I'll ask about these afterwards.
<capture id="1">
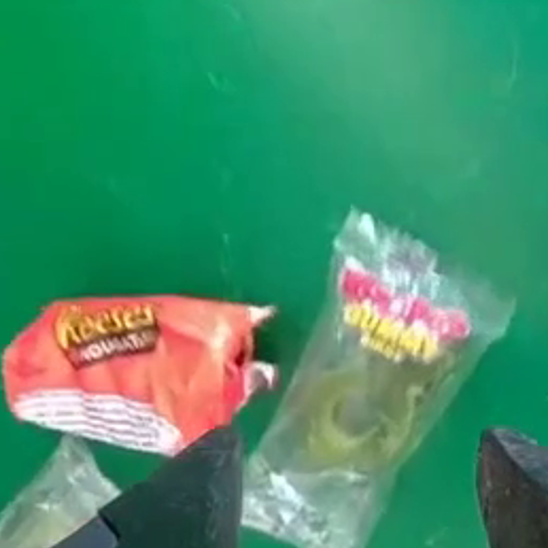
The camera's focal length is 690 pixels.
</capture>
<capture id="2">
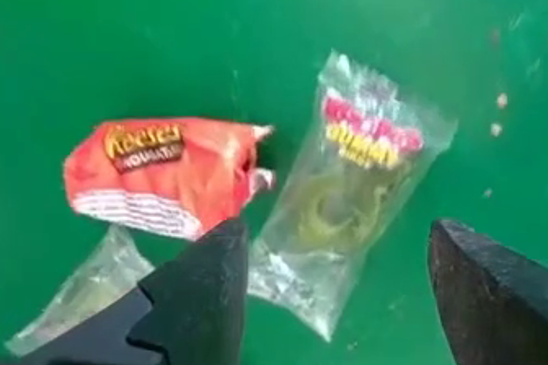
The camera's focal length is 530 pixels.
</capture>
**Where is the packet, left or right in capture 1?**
right

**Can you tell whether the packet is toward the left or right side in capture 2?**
right

